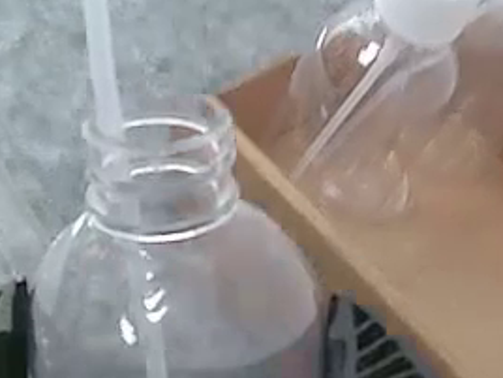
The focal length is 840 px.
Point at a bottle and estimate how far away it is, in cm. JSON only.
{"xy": [181, 309], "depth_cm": 12.1}
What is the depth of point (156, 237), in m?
0.12
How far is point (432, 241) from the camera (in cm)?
32.8
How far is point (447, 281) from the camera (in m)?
0.32
